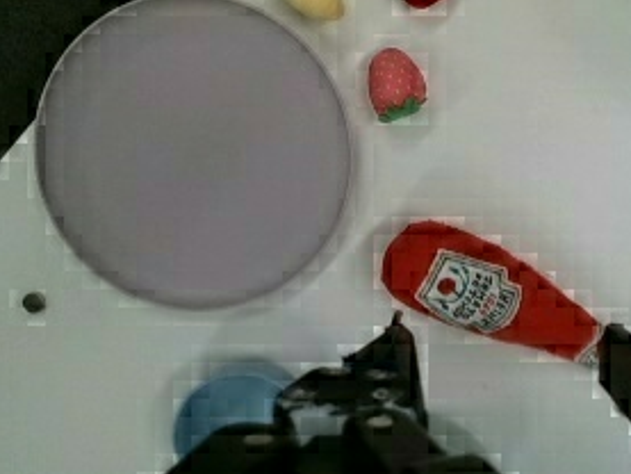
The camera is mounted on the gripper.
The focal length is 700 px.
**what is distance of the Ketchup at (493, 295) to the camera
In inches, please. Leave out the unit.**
21.3

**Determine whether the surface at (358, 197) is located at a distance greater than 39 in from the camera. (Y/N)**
N

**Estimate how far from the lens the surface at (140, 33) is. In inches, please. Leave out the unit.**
21.6

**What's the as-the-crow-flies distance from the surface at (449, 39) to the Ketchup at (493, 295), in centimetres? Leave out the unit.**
22.0

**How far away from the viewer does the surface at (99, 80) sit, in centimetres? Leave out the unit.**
55.2

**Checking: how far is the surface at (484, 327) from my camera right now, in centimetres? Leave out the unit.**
54.3

